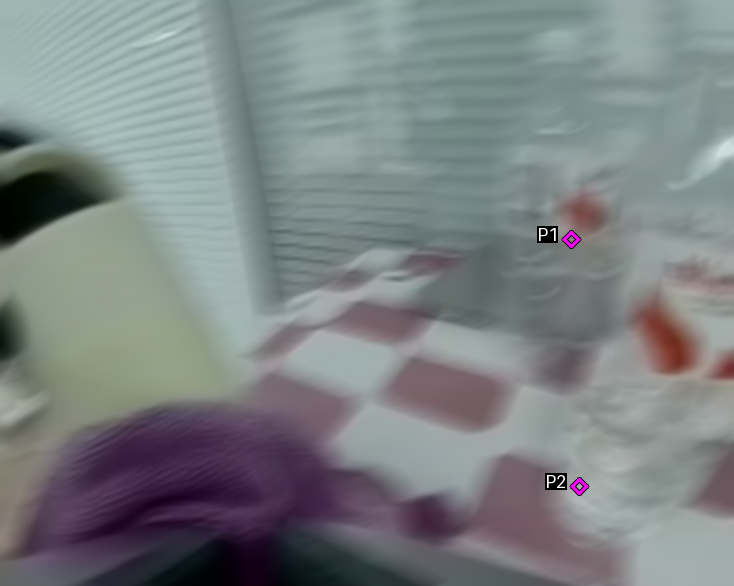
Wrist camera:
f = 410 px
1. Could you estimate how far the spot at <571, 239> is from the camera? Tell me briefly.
10.0 inches, roughly.
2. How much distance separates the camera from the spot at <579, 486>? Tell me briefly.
Estimated at 7.4 inches.
